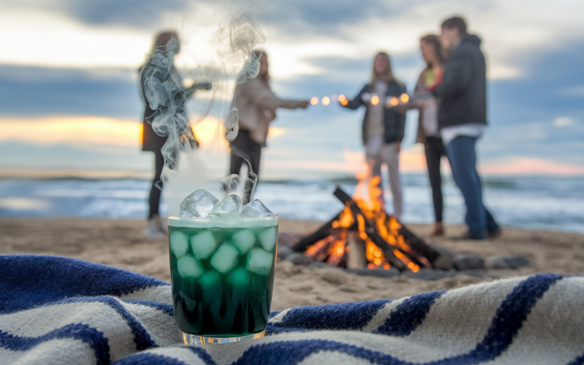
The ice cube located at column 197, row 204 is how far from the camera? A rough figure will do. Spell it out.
four hundred seventy-nine millimetres
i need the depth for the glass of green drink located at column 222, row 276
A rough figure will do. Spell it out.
four hundred sixty-seven millimetres
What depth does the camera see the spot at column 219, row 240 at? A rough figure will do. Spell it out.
four hundred sixty-four millimetres
